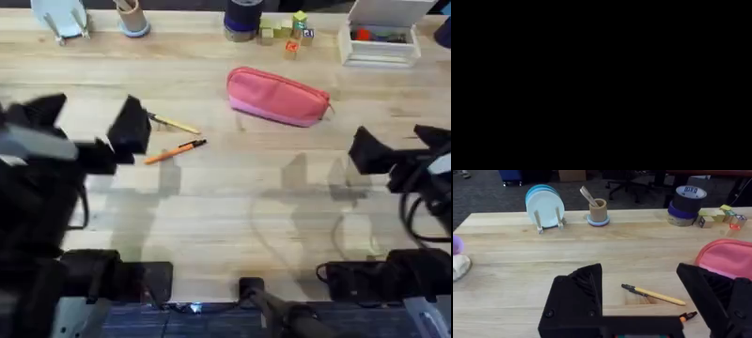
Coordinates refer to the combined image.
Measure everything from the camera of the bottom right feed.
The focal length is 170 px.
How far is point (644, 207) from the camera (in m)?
2.392
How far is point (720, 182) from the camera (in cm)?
294.5
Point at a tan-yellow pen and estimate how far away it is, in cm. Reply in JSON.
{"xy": [654, 295], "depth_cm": 39.2}
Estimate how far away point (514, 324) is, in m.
0.355
